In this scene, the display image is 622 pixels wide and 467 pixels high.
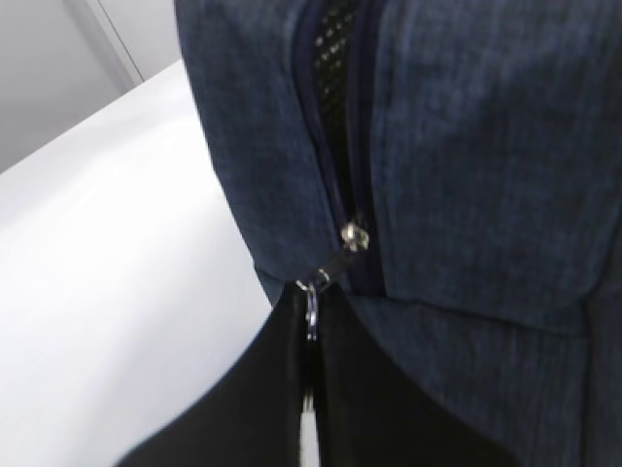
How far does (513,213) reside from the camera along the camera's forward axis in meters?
0.094

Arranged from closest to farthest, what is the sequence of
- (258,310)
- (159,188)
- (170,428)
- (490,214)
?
1. (170,428)
2. (490,214)
3. (258,310)
4. (159,188)

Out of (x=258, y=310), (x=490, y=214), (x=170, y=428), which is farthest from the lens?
(x=258, y=310)

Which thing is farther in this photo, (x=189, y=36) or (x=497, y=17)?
(x=189, y=36)

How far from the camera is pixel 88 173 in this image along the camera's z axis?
0.500m

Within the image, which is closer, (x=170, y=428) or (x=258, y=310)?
(x=170, y=428)

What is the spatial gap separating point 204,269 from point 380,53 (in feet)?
0.827

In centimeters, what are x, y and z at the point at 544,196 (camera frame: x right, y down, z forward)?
(4.3, -0.4, 8.9)

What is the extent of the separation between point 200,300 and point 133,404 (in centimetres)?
6.8

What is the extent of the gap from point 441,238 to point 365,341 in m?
0.031

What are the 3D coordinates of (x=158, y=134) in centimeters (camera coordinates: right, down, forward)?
(-16.8, -8.8, 52.0)

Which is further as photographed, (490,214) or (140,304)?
(140,304)

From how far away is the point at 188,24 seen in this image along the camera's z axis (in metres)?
0.115

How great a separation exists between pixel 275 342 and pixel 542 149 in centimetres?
5.9

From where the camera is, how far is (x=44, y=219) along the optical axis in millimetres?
452

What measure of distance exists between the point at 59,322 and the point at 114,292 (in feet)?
0.129

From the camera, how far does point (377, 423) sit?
2.53 inches

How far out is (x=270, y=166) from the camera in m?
0.125

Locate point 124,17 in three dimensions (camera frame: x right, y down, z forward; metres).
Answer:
(-0.319, -0.337, 0.816)

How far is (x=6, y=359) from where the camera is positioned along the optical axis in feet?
1.029

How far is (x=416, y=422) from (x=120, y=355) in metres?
0.258

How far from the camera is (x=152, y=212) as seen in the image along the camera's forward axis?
397 mm

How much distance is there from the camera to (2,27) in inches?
27.07
